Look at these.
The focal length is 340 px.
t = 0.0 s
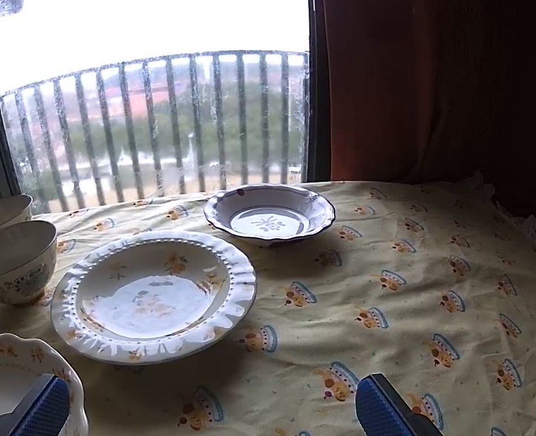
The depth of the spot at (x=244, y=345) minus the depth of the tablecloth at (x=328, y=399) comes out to 4.2 centimetres.
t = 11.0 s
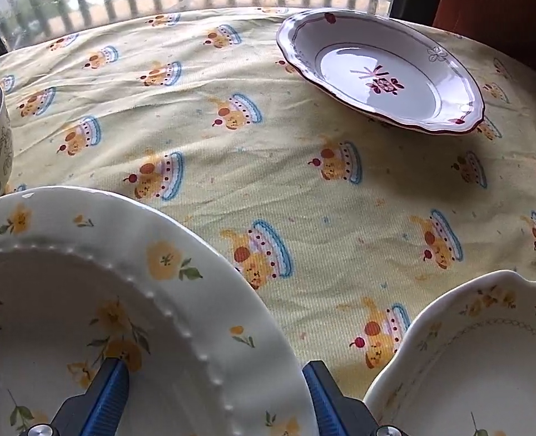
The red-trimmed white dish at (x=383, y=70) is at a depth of 28.2 centimetres.
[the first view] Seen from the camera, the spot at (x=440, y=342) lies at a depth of 29.5 centimetres.
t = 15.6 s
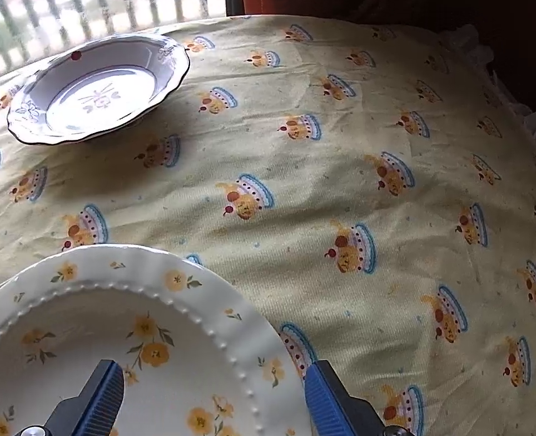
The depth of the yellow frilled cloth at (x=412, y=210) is 24.9 centimetres.
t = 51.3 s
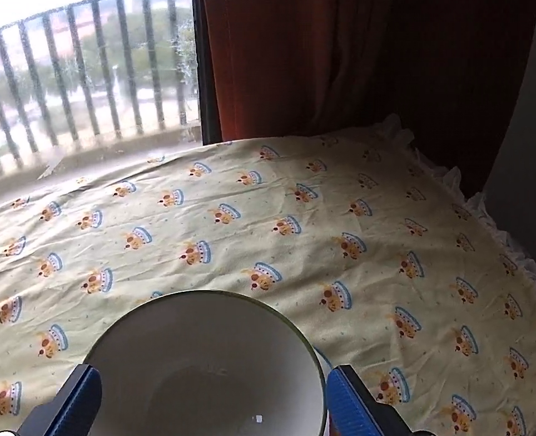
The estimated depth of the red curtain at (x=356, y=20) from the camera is 45.1 centimetres.
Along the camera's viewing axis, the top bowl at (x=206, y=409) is 16.7 centimetres out.
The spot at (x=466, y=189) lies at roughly 54.3 centimetres from the camera.
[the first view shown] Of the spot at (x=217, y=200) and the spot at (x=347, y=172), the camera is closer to the spot at (x=217, y=200).
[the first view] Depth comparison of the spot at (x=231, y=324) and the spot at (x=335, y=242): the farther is the spot at (x=335, y=242).
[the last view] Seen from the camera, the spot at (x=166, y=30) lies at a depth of 58.6 centimetres.
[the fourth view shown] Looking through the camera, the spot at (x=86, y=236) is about 39.9 centimetres away.
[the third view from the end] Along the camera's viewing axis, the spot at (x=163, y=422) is 10.3 centimetres out.
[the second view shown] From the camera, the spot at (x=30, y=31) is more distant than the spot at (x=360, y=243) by 134.7 centimetres.
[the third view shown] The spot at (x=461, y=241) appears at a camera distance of 24.0 centimetres.
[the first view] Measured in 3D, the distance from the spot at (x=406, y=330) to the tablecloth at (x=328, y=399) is 11.7 centimetres.
